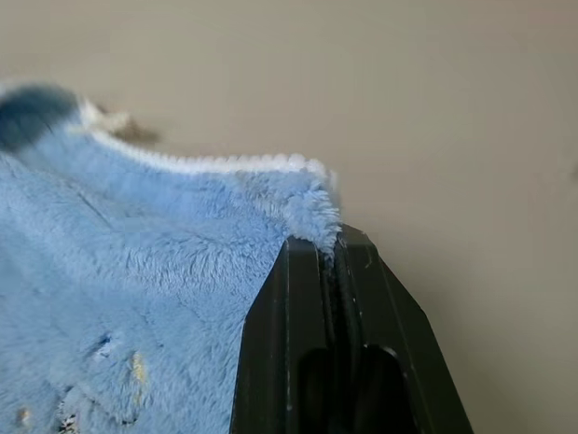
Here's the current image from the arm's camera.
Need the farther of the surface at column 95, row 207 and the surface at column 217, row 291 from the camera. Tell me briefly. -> The surface at column 95, row 207, I'd say.
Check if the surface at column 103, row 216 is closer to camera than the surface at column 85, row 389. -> no
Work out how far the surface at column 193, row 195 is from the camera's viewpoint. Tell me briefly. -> The camera is 116 millimetres from the surface at column 193, row 195.
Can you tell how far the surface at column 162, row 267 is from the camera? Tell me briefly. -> The camera is 109 millimetres from the surface at column 162, row 267.
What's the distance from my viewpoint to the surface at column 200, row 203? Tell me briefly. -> It's roughly 114 millimetres from the lens.
